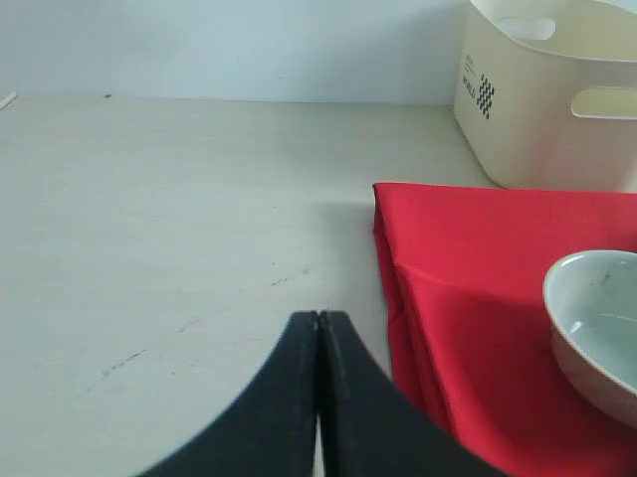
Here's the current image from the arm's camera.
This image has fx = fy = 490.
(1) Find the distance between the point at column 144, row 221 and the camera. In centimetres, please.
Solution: 42.3 cm
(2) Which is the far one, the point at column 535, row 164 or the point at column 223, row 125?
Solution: the point at column 223, row 125
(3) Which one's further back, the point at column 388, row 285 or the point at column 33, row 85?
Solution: the point at column 33, row 85
